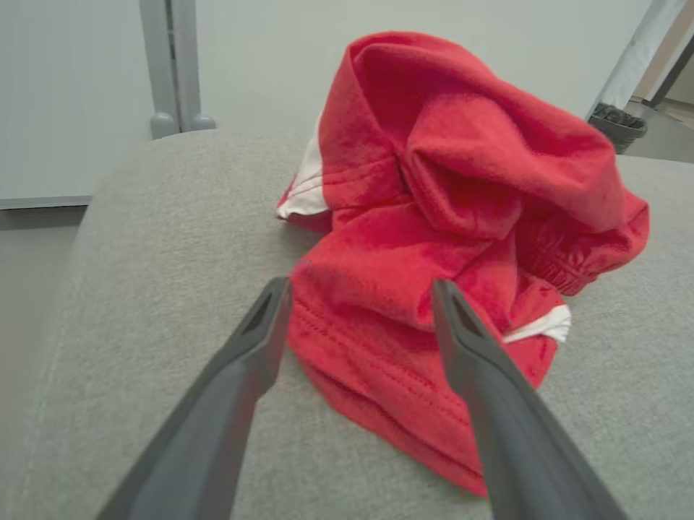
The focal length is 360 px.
<question>is the camera less than 0.1 meters away from point (510, 421)
Reply YES or NO.</question>
<answer>YES</answer>
<question>Does point (217, 395) lie farther from the camera than point (53, 174)? Reply YES or NO.</question>
<answer>NO</answer>
<question>Which one is deeper in the image, point (687, 48) or point (27, 109)?</question>
<answer>The more distant is point (687, 48).</answer>
<question>how far away is point (27, 298) from the camera in this shot</question>
<answer>Looks like 0.544 meters.</answer>
<question>Give me the range from the camera to point (190, 144).</question>
<answer>It's roughly 0.311 meters from the lens.</answer>
